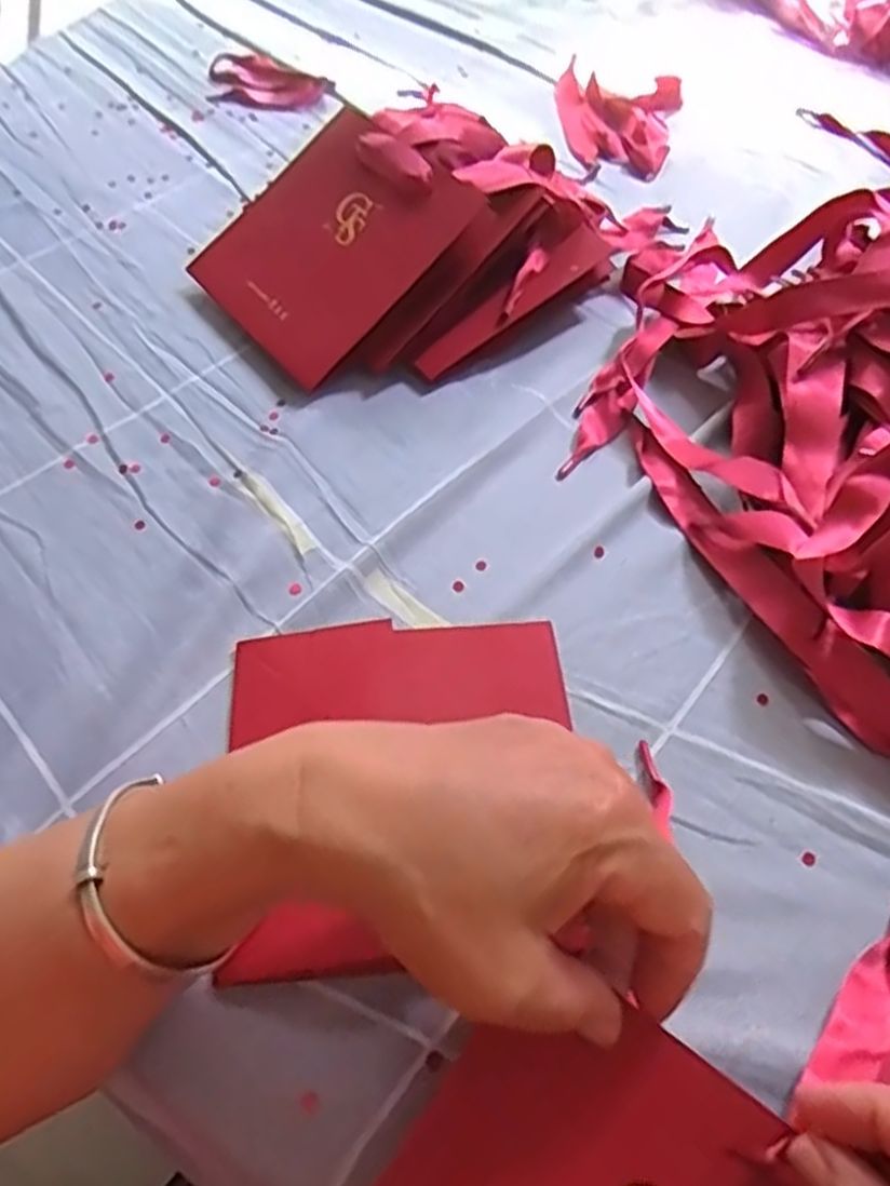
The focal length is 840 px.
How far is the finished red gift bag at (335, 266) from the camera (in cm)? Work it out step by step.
Opposite edges: (447, 171), (268, 354)
True size ≈ 14.6 cm
Size in the image = √((447 - 268)² + (354 - 171)²) = 256 px
Distance = focal length × true size / size in the image = 840 × 14.6 / 256 = 47.9 cm
